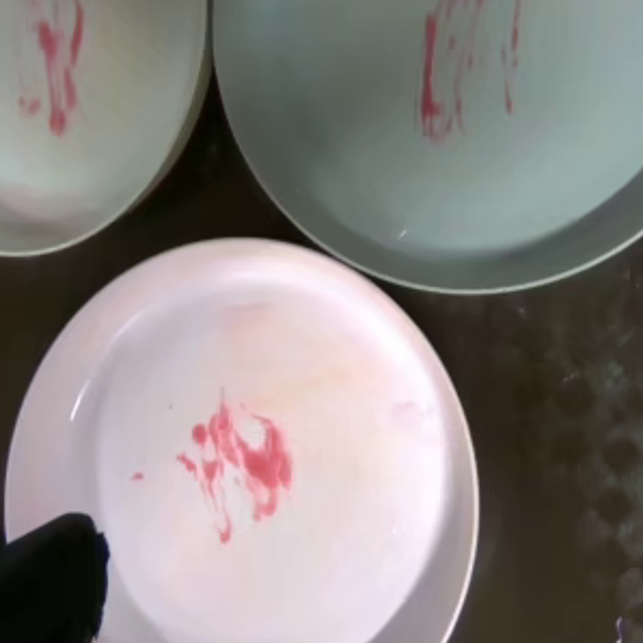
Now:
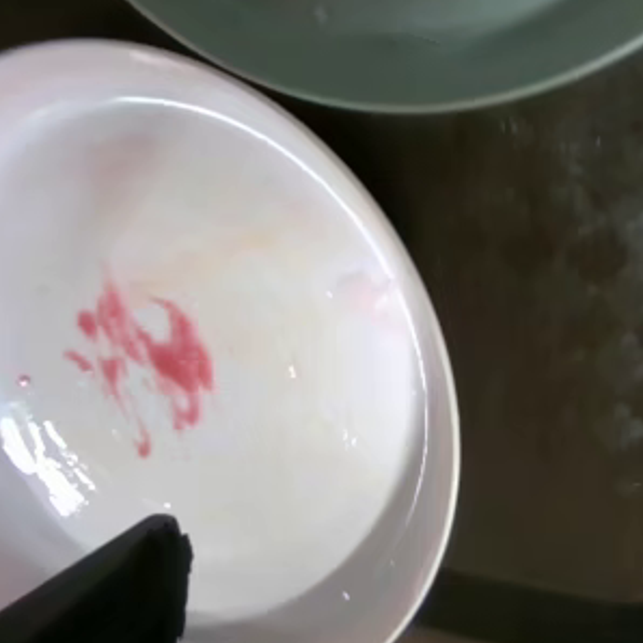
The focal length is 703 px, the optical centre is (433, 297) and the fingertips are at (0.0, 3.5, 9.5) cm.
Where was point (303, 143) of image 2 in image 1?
[384, 311]
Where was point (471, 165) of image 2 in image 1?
[493, 333]
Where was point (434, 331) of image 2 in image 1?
[467, 445]
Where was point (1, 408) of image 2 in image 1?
[112, 501]
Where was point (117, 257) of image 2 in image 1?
[233, 386]
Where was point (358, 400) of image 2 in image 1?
[402, 499]
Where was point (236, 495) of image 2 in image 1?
[294, 576]
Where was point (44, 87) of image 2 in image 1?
[207, 267]
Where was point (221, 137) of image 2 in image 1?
[325, 305]
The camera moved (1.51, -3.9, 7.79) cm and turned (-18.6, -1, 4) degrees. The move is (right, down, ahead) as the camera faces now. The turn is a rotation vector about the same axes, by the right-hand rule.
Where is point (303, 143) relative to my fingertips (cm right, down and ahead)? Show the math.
In image 1: (384, 311)
Lens distortion: small
Without the rotation = (384, 311) rotated by (18.6, 1, -4) degrees = (387, 79)
Parallax in x = 387 - 303 = 84 px
Pixels from centre = 387 - 433 = -46 px
Depth = (focal length * move right - pixels from centre * move ahead) / parallax = (703 * 1.51 - (-46) * 7.79) / 84 = (1061.53 - (-358.34)) / 84 = 1419.87 / 84 = 16.9 cm
Right of the camera = (x - centre x) * depth / focal length = (303 - 433) * 16.9 / 703 = -3.1 cm
Down from the camera = (y - centre y) * depth / focal length = (143 - 297) * 16.9 / 703 = -3.7 cm
Offset = (right, down, depth) - fingertips = (-3.1, -3.7, 16.9) - (0.0, 3.5, 9.5) = (-3.1, -7.2, 7.4) cm
Is that point where the fingertips would close? no
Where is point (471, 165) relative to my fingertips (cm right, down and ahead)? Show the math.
In image 1: (493, 333)
Lens distortion: small
Without the rotation = (493, 333) rotated by (18.6, 1, -4) degrees = (502, 95)
Parallax in y = 95 - 165 = -70 px
Pixels from centre = 95 - 297 = -202 px
Depth = (focal length * move down - pixels from centre * move ahead) / parallax = (703 * (-3.9) - (-202) * 7.79) / (-70) = (-2741.7 - (-1573.58)) / (-70) = -1168.12 / (-70) = 16.7 cm
Right of the camera = (x - centre x) * depth / focal length = (471 - 433) * 16.7 / 703 = 0.9 cm
Down from the camera = (y - centre y) * depth / focal length = (165 - 297) * 16.7 / 703 = -3.1 cm
Offset = (right, down, depth) - fingertips = (0.9, -3.1, 16.7) - (0.0, 3.5, 9.5) = (0.9, -6.6, 7.2) cm
Is that point where the fingertips would close? no
